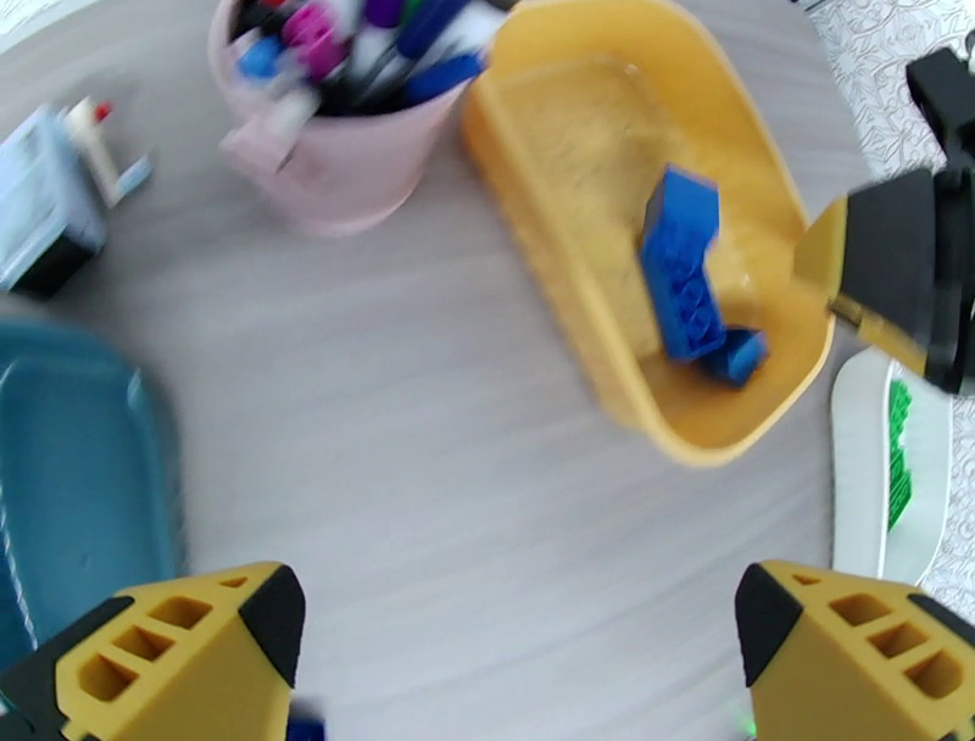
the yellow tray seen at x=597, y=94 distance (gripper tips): 11.4 in
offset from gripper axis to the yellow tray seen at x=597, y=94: right by 2.3 in, up by 4.0 in
